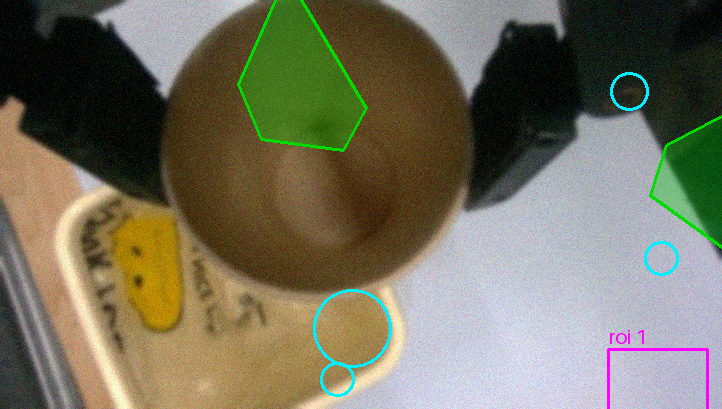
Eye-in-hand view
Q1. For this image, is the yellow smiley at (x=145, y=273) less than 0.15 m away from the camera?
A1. no

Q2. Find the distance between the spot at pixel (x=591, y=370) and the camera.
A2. 0.317 m

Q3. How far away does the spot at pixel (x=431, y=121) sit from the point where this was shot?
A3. 0.097 m

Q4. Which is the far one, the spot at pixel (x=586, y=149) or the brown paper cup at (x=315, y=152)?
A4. the spot at pixel (x=586, y=149)

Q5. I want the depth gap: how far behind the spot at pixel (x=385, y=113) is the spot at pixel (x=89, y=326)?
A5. 0.071 m

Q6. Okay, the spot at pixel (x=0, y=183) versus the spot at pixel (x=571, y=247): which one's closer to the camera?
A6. the spot at pixel (x=571, y=247)

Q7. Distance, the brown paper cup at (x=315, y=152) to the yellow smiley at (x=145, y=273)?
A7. 0.173 m

